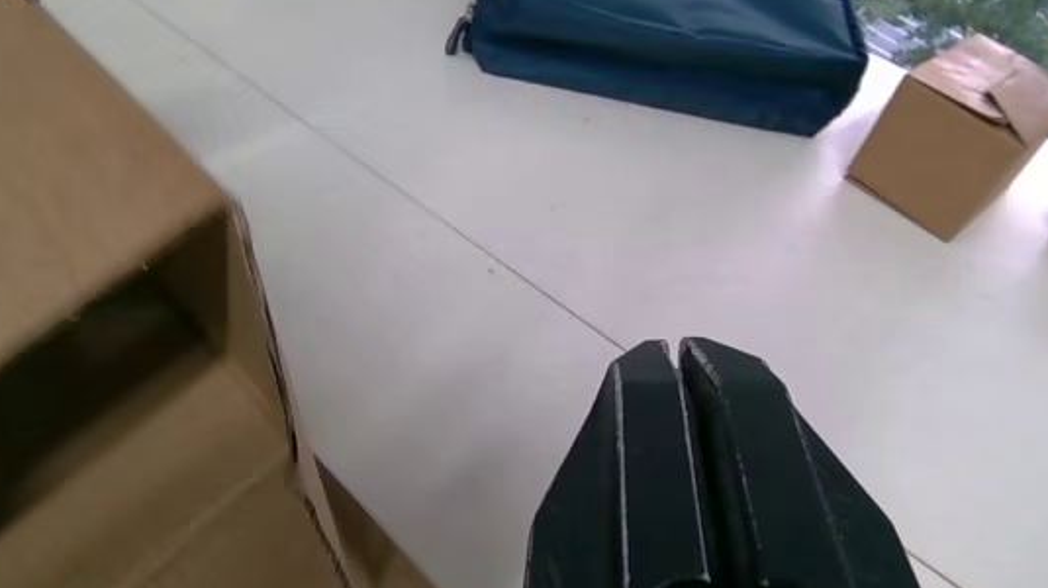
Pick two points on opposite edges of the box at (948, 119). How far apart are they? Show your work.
True size ≈ 7.2 cm
Endpoints: (903, 82), (1015, 175)
Size in pixels = sqrt((1015 - 903)^2 + (175 - 82)^2) = 146 px
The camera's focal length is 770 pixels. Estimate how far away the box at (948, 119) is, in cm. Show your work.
Distance from the camera = focal length * true size / size in pixels = 770 * 7.2 / 146 = 38.0 cm
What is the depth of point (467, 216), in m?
0.338
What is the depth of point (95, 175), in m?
0.124
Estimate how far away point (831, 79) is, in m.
0.434
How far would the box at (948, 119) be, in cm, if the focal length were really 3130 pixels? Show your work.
Distance from the camera = focal length * true size / size in pixels = 3130 * 7.2 / 146 = 154.4 cm
